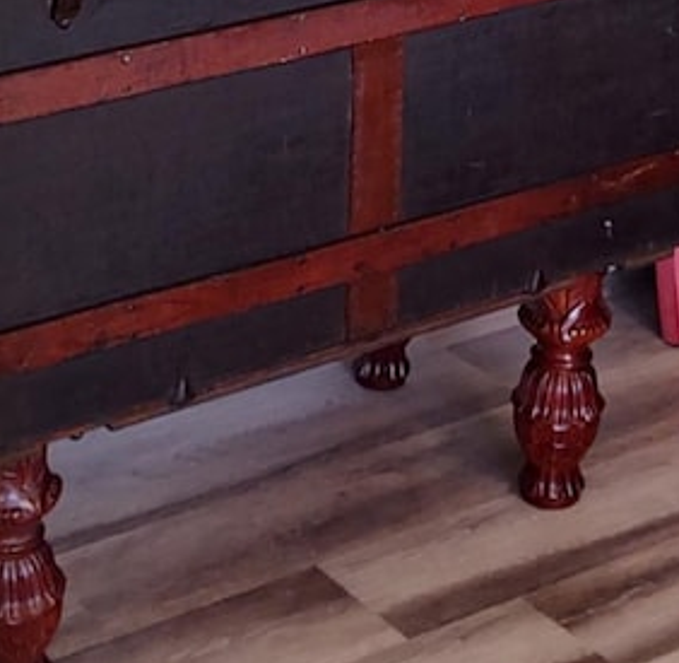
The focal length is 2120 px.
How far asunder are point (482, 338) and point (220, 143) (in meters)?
1.06

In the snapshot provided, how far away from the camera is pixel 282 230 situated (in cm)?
212

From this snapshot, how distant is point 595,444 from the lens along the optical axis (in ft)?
9.07

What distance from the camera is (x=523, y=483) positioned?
2632mm

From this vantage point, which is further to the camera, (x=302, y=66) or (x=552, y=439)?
(x=552, y=439)

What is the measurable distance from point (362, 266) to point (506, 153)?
0.68 feet

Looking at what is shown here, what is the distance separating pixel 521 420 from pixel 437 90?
558 millimetres

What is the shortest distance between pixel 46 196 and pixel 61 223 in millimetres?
33

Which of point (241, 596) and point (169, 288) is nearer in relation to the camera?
point (169, 288)

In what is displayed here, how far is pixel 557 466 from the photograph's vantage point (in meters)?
2.59

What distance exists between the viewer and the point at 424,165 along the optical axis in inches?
86.5

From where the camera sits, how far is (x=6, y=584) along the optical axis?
7.01 feet

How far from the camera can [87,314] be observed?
2.01 m

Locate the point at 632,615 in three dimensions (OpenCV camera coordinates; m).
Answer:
(0.33, 0.32, 2.42)

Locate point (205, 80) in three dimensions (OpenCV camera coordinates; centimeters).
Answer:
(-13, -24, 199)

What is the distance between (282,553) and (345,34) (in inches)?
28.0

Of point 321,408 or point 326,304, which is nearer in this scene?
point 326,304

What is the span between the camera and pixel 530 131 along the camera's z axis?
227 cm

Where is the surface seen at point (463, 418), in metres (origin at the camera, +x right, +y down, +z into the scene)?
(0.16, 0.11, 2.82)

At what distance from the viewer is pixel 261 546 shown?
99.5 inches

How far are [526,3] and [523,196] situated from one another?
8.7 inches
